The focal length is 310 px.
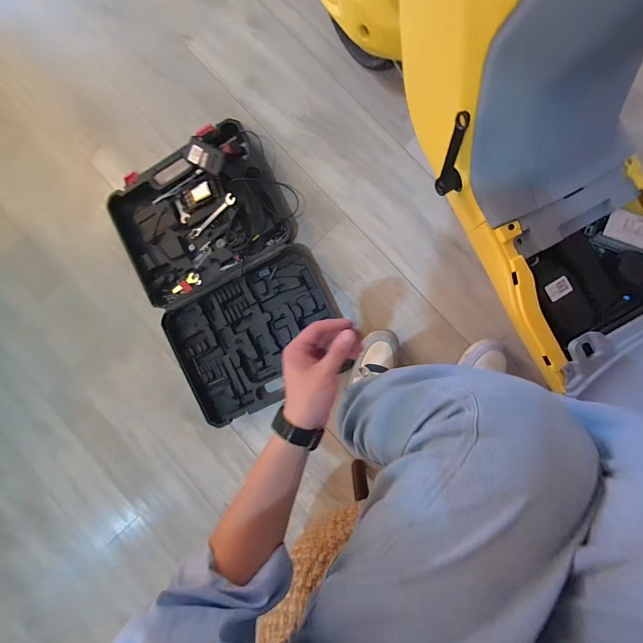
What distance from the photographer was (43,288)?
86.4 cm

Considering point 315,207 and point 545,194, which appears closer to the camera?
point 545,194

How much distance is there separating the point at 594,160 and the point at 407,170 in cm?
37.9

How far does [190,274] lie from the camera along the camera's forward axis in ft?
2.672

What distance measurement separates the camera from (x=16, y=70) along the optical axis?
33.73 inches

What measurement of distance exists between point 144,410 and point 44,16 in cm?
109.4

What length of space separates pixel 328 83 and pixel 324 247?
393 mm

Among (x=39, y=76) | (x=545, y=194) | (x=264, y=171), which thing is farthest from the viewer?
(x=39, y=76)

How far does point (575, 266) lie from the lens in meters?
0.466

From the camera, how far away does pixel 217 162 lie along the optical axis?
28.25 inches

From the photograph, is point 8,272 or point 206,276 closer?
point 206,276

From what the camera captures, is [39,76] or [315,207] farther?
[39,76]

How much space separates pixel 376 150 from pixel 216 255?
47.1cm

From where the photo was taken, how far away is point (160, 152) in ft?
2.637

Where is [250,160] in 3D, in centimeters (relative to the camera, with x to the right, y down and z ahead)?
(-17.0, -38.7, 73.9)

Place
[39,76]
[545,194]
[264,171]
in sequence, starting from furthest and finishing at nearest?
[39,76] → [264,171] → [545,194]

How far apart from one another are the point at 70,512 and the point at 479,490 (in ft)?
3.921

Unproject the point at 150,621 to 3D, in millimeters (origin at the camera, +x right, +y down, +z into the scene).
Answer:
(-142, 249, 256)

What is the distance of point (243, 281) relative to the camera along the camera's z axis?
77.3cm

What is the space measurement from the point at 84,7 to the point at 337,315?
3.381ft

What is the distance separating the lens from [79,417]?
895 millimetres

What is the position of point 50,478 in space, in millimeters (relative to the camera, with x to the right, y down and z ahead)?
(-790, 459, 899)

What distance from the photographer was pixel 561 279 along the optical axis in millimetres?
456
